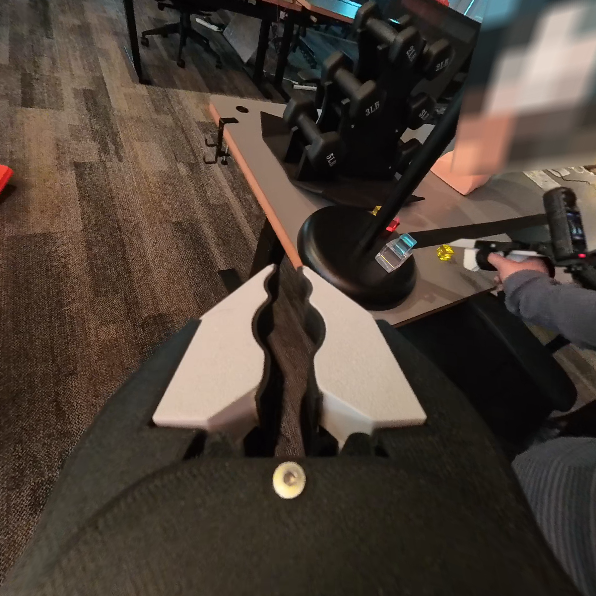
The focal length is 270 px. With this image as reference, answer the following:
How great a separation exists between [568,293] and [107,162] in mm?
1898

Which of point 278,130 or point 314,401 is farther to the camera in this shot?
point 278,130

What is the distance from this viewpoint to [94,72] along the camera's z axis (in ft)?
6.12

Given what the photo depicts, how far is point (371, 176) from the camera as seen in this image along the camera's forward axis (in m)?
0.71

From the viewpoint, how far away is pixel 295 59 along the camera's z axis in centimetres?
323.8

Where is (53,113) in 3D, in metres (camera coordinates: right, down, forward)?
(-1.410, -1.064, 1.513)

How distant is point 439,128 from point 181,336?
1.292 feet

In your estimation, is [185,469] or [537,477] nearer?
[185,469]

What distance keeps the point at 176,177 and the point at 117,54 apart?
1573 mm

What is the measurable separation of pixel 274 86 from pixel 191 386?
334.7 cm

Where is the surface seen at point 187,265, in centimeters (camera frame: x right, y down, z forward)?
(-50.9, -14.9, 122.3)

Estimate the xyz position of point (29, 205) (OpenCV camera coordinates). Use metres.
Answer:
(-1.171, -0.403, 1.144)

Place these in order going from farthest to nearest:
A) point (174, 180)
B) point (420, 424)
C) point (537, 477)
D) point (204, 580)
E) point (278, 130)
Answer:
point (174, 180) > point (278, 130) > point (537, 477) > point (420, 424) > point (204, 580)

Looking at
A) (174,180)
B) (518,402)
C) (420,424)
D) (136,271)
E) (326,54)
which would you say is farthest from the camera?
(326,54)

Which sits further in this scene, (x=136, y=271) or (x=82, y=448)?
(x=136, y=271)

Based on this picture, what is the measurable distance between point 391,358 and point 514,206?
1173 millimetres

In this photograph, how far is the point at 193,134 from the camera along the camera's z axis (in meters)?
1.80

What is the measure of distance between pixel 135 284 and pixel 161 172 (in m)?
0.78

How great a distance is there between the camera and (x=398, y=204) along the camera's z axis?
0.42 metres

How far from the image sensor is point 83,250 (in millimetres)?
1110

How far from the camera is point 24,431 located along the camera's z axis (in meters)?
0.76

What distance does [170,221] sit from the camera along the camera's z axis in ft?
4.37

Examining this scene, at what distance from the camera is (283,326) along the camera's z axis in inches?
47.54
